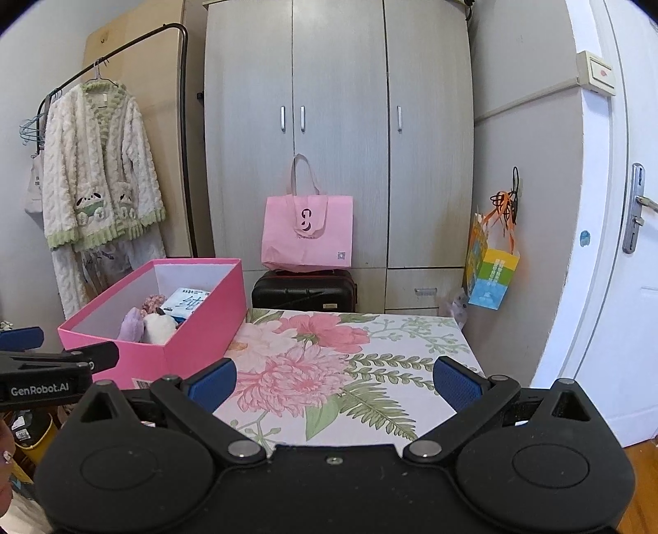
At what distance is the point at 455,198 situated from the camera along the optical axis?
1101 mm

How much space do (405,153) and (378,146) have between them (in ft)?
0.339

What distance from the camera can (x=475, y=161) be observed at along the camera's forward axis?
1.079 m

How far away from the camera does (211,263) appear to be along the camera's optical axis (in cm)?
53.6

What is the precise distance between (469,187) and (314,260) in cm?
67.5

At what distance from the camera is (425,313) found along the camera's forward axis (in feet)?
4.299

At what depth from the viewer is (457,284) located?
4.118 feet

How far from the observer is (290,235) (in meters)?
1.040

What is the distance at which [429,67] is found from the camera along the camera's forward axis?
2.903ft

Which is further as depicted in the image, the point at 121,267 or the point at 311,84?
the point at 121,267

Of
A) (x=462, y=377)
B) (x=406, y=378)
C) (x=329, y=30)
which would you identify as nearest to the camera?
(x=462, y=377)

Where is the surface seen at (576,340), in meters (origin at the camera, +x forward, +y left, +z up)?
(0.590, -0.615, -0.123)

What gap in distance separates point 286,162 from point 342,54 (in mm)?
478

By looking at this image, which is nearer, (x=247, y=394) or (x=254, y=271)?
(x=247, y=394)

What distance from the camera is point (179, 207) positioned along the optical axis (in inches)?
47.49

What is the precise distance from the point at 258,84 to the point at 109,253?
106.0cm

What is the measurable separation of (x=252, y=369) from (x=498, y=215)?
0.786 m

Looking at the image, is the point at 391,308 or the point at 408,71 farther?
the point at 391,308

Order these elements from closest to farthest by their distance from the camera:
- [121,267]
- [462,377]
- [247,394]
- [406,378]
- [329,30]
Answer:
1. [462,377]
2. [247,394]
3. [406,378]
4. [329,30]
5. [121,267]

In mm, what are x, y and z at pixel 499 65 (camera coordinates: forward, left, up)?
(719, -570, 778)

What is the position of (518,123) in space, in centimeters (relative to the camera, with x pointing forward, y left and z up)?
(70.1, -56.0, 50.9)

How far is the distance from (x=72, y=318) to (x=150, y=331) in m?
0.128

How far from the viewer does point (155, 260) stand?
21.18 inches
